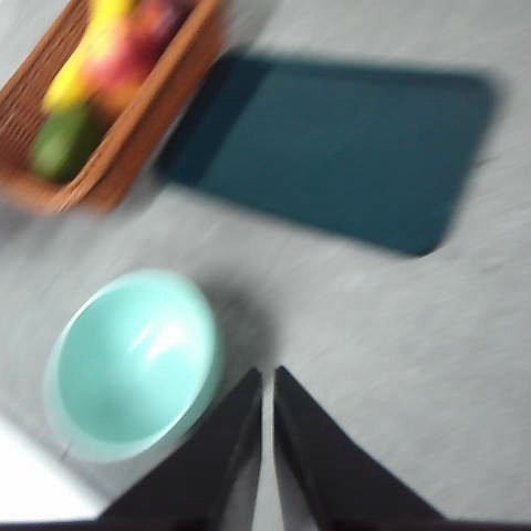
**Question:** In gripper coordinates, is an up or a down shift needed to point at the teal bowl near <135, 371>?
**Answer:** The gripper should go down.

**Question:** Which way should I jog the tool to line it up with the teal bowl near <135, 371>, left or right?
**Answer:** I'm going with left.

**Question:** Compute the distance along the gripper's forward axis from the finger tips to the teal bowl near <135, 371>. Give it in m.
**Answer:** It's 0.221 m.

